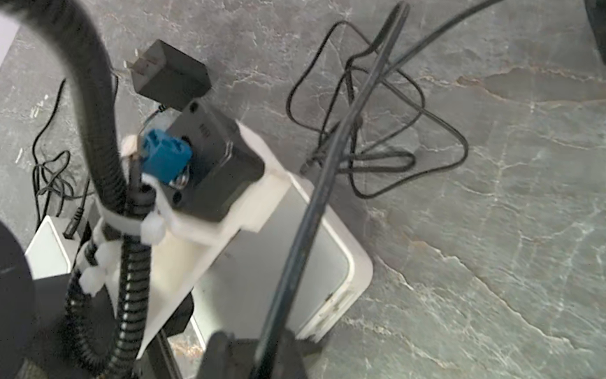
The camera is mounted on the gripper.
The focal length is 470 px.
Find out if pixel (432, 209) is farther than 0.13 metres from the camera
Write 1 for yes and 0 for no.
1

What's the depth of pixel (244, 150) in this frame? A rough figure will do.
0.16 metres

Assess if pixel (596, 286) is at a larger distance from the camera than pixel (357, 256). Write 1 for yes and 0 for no.
0

